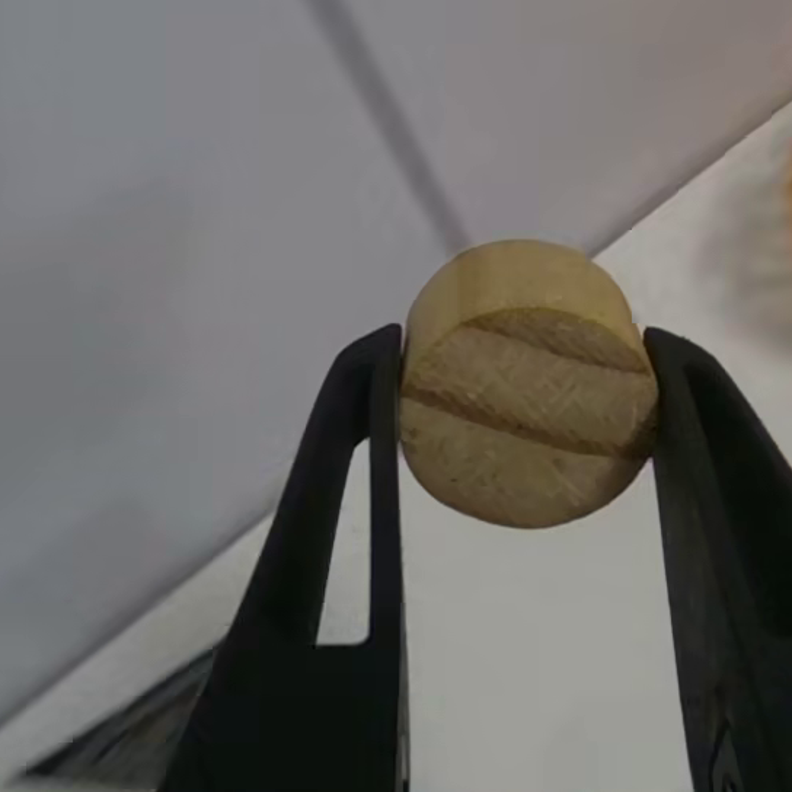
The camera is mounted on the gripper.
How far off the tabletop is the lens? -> Around 35.9 centimeters
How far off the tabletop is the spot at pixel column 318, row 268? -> Around 10.3 centimeters
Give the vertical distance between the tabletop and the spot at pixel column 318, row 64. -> Around 17.0 centimeters
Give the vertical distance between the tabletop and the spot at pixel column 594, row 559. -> Around 0.0 centimeters
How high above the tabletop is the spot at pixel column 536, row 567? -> Around 0.0 centimeters
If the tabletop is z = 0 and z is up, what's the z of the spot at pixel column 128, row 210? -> Around 17.0 centimeters
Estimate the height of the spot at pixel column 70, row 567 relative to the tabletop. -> Around 5.6 centimeters
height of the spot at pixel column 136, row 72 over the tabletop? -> Around 20.2 centimeters
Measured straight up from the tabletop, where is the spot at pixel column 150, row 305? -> Around 13.7 centimeters
